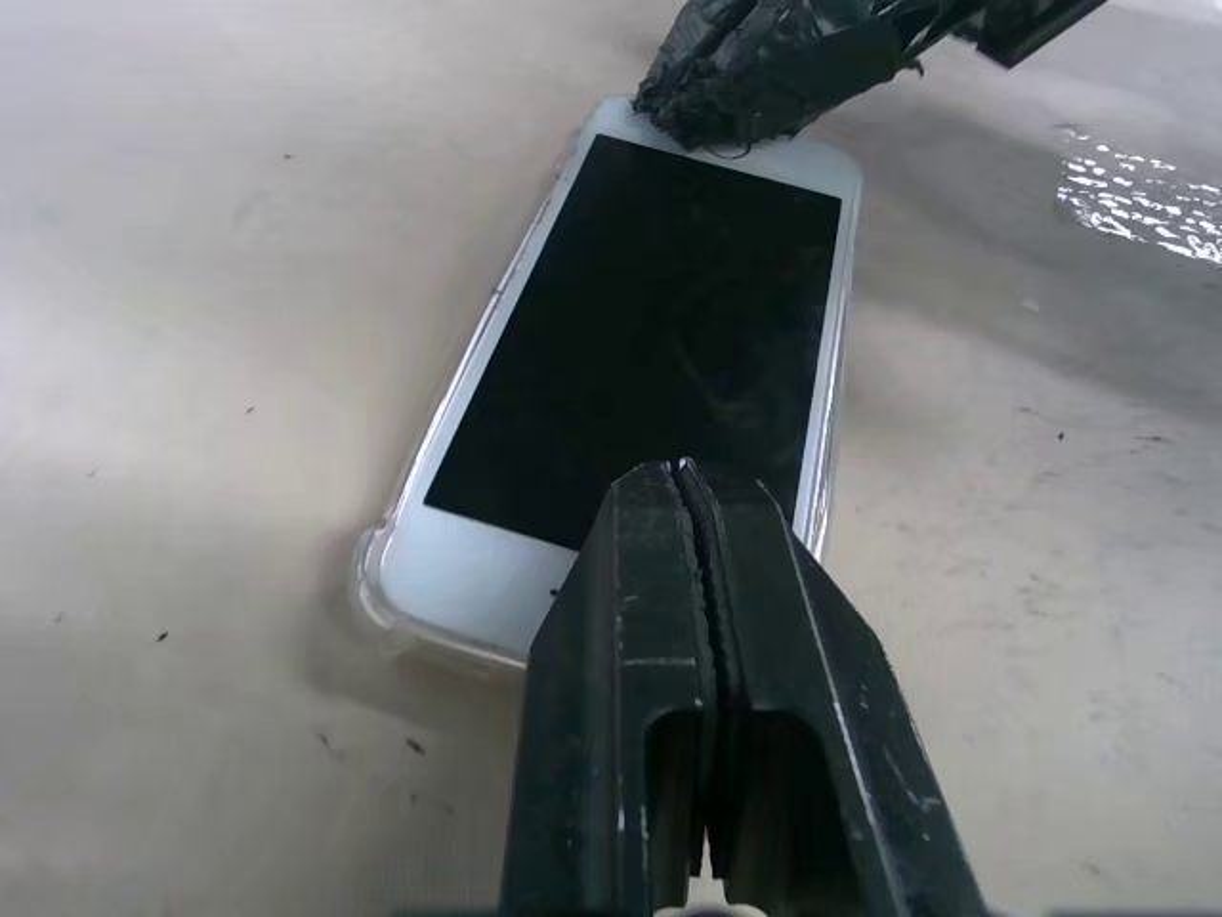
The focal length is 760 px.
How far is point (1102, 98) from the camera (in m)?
0.211
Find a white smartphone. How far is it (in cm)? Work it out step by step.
Pixel: (663, 323)
Edges: (480, 326), (826, 511)
Size in the image = sqrt((826 - 480)^2 + (511 - 326)^2) = 392 px
Actual size ≈ 6.3 cm
Distance from the camera = focal length * actual size / size in the image = 760 * 6.3 / 392 = 12.2 cm
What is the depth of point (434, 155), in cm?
15.4
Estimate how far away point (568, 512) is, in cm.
10.8
